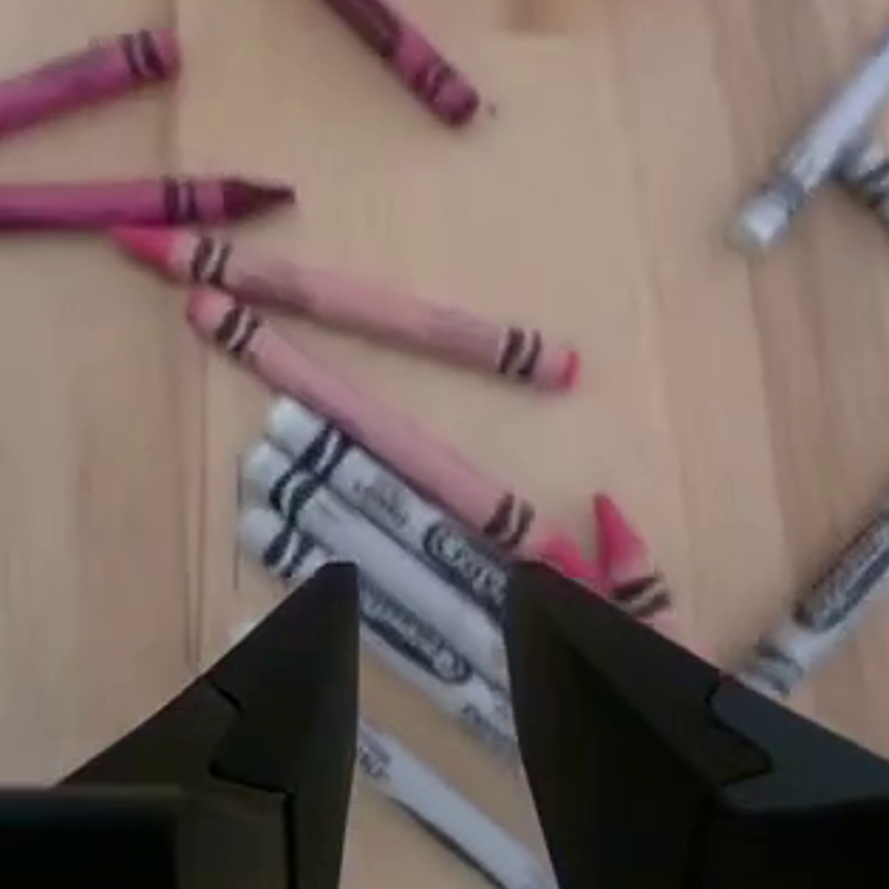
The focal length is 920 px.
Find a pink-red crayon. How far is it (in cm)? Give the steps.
Location: (508, 349)
Opposite edges: (113, 233), (575, 370)
Span in pixels = sqrt((575 - 113)^2 + (370 - 233)^2) = 482 px
Actual span ≈ 9.2 cm
Distance = focal length * actual span / span in pixels = 920 * 9.2 / 482 = 17.6 cm
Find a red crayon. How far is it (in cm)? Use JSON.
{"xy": [137, 60], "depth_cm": 18.4}
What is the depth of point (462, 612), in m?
0.158
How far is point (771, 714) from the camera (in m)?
0.068
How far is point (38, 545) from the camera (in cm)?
16.5
